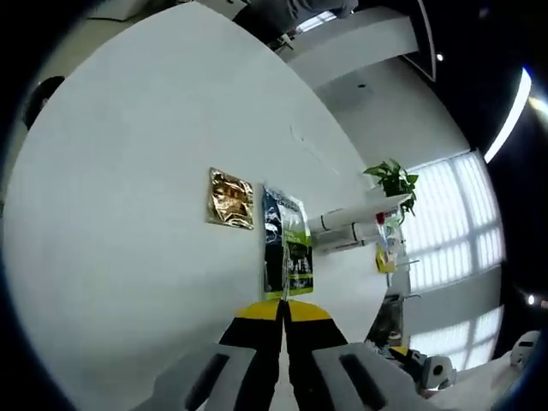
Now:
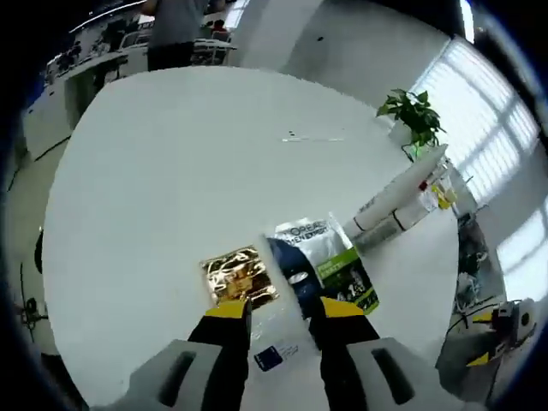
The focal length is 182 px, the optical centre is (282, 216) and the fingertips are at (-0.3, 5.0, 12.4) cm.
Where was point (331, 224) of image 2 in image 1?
[301, 211]
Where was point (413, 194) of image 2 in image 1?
[372, 219]
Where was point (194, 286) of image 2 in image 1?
[199, 181]
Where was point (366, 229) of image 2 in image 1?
[326, 228]
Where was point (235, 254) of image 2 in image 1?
[238, 181]
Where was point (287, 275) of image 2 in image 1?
[265, 221]
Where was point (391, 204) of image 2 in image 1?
[354, 216]
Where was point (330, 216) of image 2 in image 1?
[301, 205]
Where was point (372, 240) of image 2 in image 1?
[326, 238]
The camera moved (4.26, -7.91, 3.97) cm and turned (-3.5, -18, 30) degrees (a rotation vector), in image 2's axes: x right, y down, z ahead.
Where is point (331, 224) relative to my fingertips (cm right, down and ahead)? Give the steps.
Same point in image 1: (301, 211)
Lens distortion: small
With the camera's turn undone = (301, 211) rotated by (3.5, 18, -30) degrees = (352, 174)
Shift in y = 174 − 224 = -50 px
Pixels from centre = 174 − 216 = -42 px
Depth = (focal length × move down − pixels from centre × move ahead) / shift = (182 × (-7.91) − (-42) × 3.97) / (-50) = (-1439.62 − (-166.74)) / (-50) = -1272.88 / (-50) = 25.5 cm
Right of the camera ≈ 7.1 cm
Down from the camera ≈ 1.1 cm
From the fingertips = (right, down, depth) − fingertips = (7.1, 1.1, 25.5) − (-0.3, 5.0, 12.4) = (7.4, -3.9, 13.1) cm
Between the fingers? no
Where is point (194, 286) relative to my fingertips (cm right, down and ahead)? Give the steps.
Same point in image 1: (199, 181)
Lens distortion: too large to triangulate
Estimated depth ≈ 14.8 cm
Right of the camera ≈ -8.3 cm
Down from the camera ≈ 6.6 cm
From the fingertips = (right, down, depth) − fingertips = (-8.3, 6.6, 14.8) − (-0.3, 5.0, 12.4) = (-8.0, 1.6, 2.4) cm
Between the fingers? no
